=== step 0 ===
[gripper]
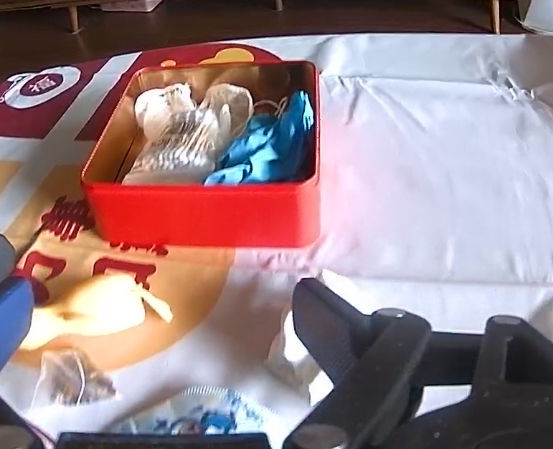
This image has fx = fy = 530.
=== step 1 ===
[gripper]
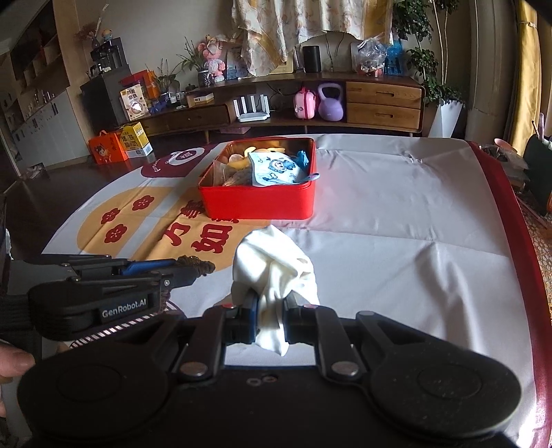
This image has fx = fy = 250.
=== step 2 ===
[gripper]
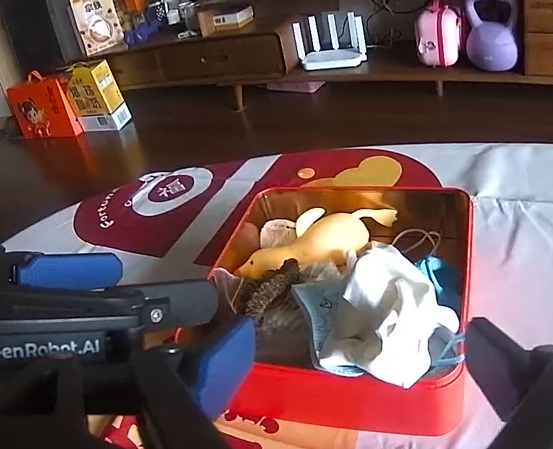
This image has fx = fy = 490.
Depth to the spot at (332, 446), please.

About 0.29 m.

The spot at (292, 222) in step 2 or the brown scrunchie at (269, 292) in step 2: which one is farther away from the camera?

The spot at (292, 222) in step 2.

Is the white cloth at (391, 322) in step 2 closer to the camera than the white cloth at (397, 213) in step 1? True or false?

True.

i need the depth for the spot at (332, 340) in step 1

About 0.07 m.

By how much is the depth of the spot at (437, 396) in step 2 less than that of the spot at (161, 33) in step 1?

1.33 m.

